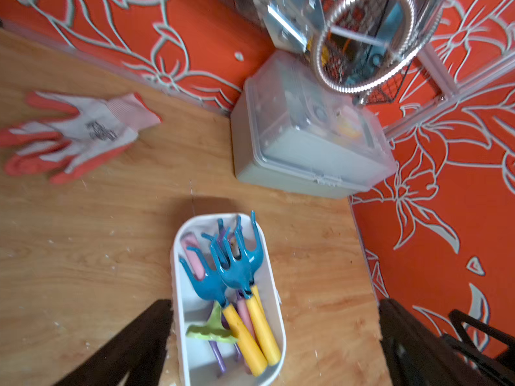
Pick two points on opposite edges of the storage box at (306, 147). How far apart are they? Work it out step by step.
Physical span ≈ 43.7 cm
Edge pixels: (239, 99), (367, 190)
Span in pixels = sqrt((367 - 239)^2 + (190 - 99)^2) = 157 px
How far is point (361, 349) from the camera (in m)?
0.549
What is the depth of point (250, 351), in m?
0.327
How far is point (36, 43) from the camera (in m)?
0.363
